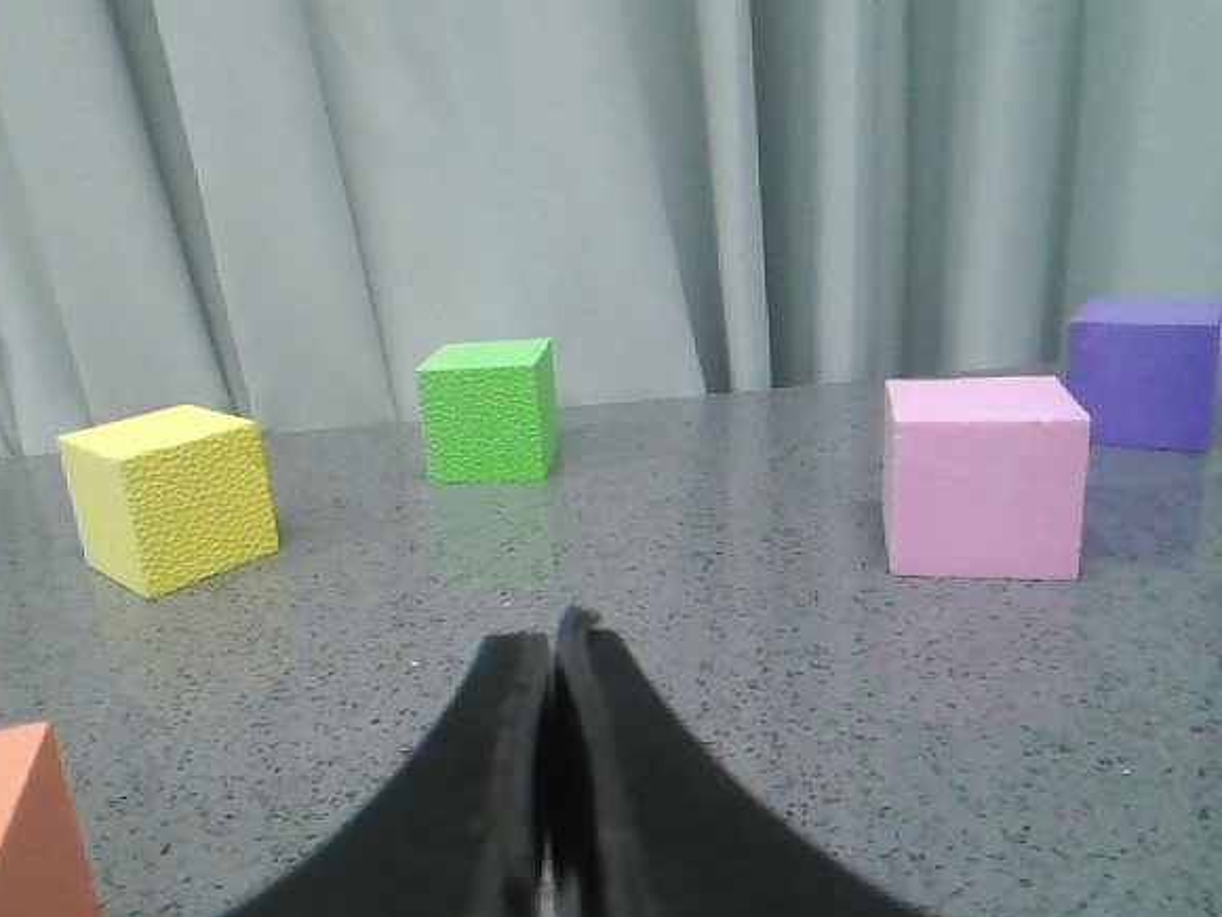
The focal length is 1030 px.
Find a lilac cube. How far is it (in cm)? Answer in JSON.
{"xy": [1140, 353], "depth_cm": 47.6}
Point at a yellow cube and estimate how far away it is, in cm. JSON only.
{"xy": [171, 494], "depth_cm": 41.6}
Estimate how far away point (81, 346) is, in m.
0.617
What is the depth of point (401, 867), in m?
0.070
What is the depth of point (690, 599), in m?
0.375
